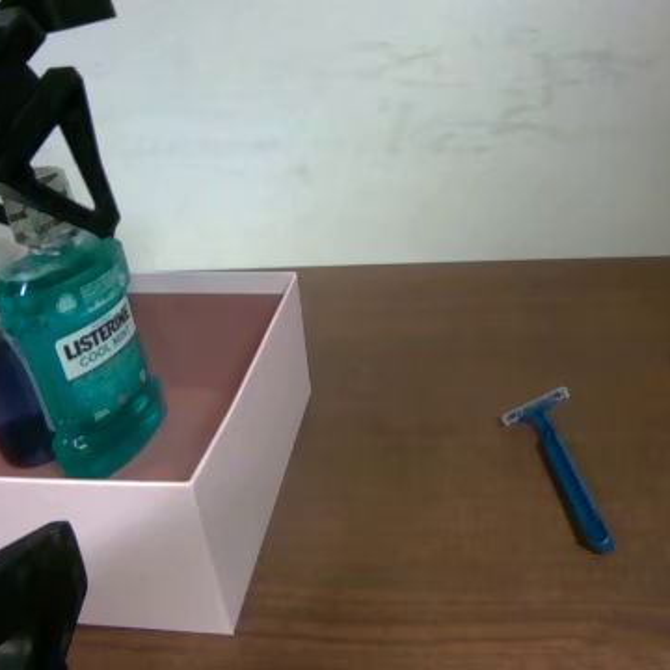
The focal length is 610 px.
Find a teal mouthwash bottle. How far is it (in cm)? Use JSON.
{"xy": [62, 300], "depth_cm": 30.2}
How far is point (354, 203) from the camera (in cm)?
60.2
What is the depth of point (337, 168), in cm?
58.5
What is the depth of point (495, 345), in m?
0.478
